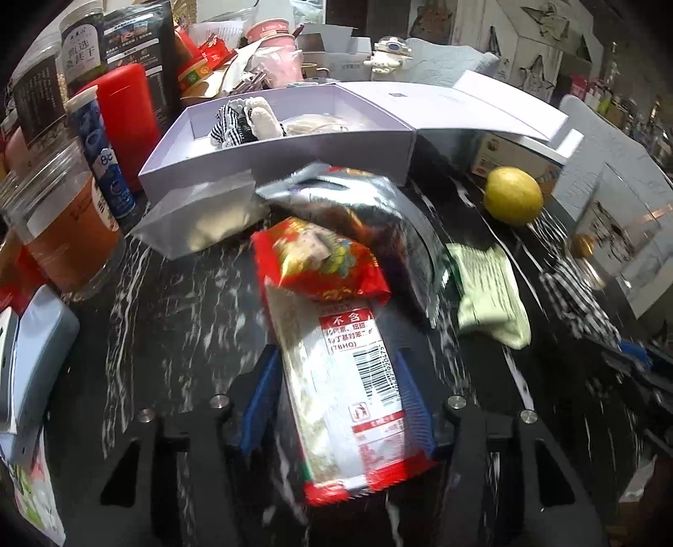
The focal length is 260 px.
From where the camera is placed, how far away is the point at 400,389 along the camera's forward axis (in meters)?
0.11

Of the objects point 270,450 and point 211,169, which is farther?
point 211,169

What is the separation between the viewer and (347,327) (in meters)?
0.13

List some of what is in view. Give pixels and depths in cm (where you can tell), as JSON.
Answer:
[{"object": "small red packet", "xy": [320, 265], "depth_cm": 10.7}, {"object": "long red-and-clear snack packet", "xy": [345, 391]}]

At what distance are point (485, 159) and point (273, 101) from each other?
295 millimetres

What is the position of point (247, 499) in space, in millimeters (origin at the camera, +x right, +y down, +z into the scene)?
(-40, 98, 83)

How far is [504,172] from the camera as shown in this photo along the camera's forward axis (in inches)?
6.92

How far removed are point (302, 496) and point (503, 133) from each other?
13.80 inches

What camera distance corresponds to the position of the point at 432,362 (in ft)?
0.42

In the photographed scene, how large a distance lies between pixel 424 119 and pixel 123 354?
301 mm

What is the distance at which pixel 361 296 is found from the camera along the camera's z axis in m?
0.12

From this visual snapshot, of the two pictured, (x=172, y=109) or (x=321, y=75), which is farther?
(x=321, y=75)

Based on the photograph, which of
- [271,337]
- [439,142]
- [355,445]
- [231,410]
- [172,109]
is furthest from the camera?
[172,109]

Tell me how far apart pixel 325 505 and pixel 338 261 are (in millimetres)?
113

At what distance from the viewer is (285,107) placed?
12.16 inches

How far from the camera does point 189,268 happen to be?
0.16 meters

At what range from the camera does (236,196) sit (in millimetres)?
142

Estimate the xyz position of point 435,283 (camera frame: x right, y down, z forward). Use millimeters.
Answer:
(57, 0, 140)
